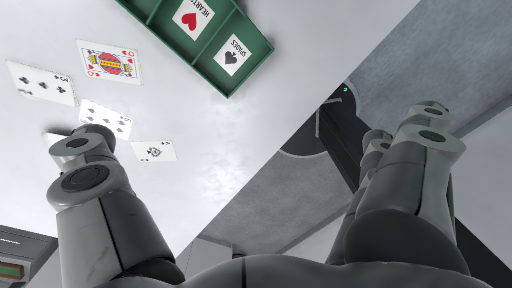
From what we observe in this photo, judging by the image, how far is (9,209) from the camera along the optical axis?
491 millimetres

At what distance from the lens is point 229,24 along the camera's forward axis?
27.5cm

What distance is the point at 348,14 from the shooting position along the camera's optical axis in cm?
27.7

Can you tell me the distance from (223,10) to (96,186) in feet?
0.922

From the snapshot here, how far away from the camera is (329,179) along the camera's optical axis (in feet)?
5.898

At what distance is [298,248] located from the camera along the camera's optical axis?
230.8 cm

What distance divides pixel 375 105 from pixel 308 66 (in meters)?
1.332

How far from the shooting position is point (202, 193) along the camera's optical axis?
48.7 centimetres

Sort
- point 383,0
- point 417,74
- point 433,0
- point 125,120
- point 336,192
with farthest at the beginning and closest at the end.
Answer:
point 336,192
point 417,74
point 433,0
point 125,120
point 383,0

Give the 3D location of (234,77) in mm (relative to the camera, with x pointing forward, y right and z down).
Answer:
(319, -37, -115)

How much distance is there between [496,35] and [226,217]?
254.0 centimetres

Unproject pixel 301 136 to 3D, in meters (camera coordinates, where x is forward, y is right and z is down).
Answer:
(1.186, 0.293, -0.048)

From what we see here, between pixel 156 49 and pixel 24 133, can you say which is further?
pixel 24 133

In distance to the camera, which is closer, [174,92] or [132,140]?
[174,92]

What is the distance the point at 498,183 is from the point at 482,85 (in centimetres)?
68.8

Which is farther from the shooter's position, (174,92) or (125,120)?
(125,120)

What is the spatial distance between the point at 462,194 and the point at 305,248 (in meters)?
1.551

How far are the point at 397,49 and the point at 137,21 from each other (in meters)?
1.447

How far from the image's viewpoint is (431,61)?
120.8cm

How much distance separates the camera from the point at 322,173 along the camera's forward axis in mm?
1747

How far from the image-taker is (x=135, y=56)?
0.971 ft

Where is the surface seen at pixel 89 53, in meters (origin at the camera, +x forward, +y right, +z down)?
(0.291, -0.264, -0.143)

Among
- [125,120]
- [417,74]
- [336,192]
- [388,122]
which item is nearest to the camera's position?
[125,120]
